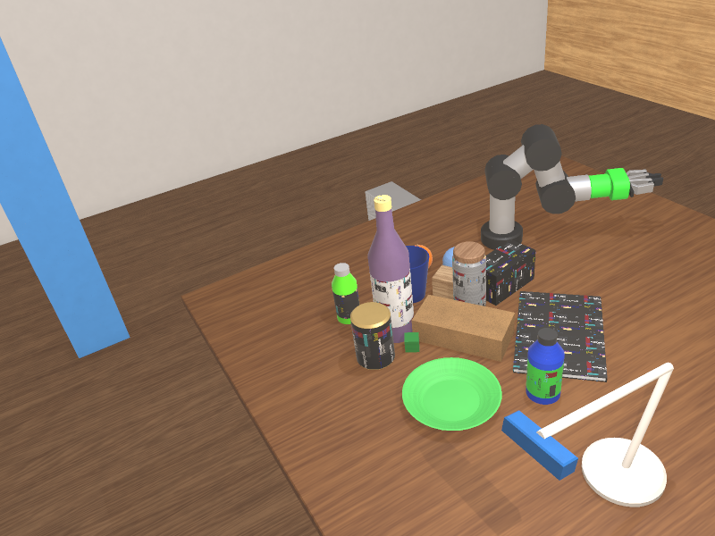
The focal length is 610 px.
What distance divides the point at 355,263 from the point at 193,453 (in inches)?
44.51

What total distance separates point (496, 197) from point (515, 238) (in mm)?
118

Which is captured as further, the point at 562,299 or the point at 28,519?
the point at 28,519

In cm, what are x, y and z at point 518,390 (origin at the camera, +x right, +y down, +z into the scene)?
(28.1, 21.4, 106.5)

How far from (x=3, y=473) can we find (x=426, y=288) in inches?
70.48

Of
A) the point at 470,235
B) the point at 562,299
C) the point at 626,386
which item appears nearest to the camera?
the point at 626,386

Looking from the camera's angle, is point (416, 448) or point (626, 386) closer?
point (626, 386)

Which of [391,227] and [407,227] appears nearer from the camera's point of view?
[391,227]

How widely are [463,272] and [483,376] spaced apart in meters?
0.205

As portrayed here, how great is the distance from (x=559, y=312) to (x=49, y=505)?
180.3 cm

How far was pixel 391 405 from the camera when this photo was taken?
3.517 ft

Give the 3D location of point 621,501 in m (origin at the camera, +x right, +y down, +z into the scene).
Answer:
(0.371, 0.328, 0.859)

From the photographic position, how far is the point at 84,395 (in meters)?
2.468

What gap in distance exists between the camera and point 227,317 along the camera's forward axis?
1.333 meters

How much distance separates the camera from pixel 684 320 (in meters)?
1.161

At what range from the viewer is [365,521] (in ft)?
2.933

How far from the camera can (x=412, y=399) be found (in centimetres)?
105.7

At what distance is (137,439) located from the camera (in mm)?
2244

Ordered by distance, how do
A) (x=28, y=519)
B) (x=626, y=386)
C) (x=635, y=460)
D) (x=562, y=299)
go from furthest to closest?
1. (x=28, y=519)
2. (x=562, y=299)
3. (x=635, y=460)
4. (x=626, y=386)

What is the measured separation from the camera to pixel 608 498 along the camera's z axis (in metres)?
0.868

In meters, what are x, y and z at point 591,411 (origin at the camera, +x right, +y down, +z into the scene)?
(0.283, 0.174, 0.740)

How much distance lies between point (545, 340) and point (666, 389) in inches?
9.66

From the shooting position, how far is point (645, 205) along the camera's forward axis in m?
1.507
